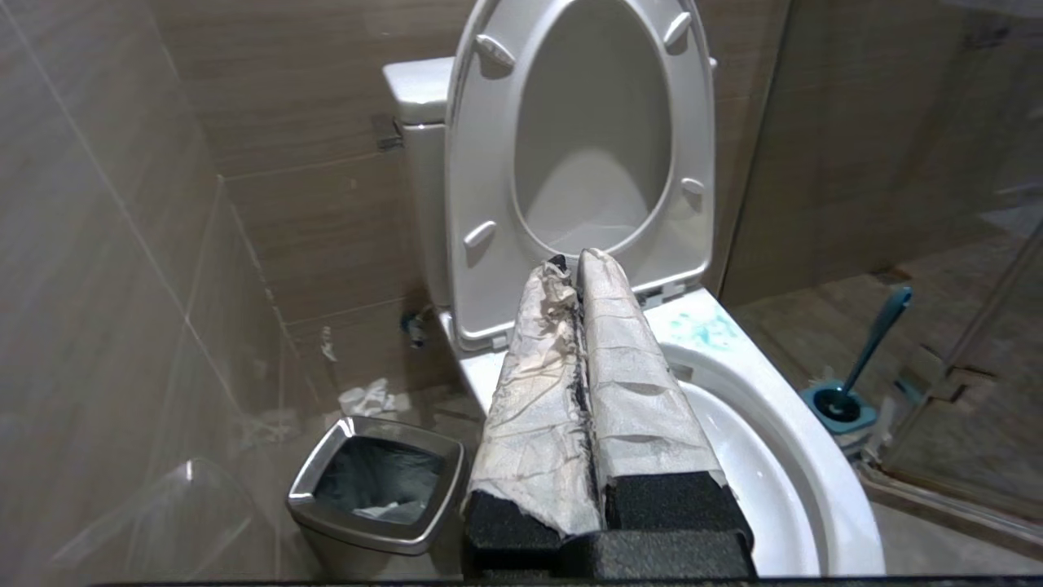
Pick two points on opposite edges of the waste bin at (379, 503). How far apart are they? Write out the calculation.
Actual size ≈ 24.3 cm
Endpoints: (293, 483), (452, 521)
Apparent size = √((452 − 293)² + (521 − 483)²) = 163 px
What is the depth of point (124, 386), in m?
0.445
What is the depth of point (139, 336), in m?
0.486
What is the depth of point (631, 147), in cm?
73.0
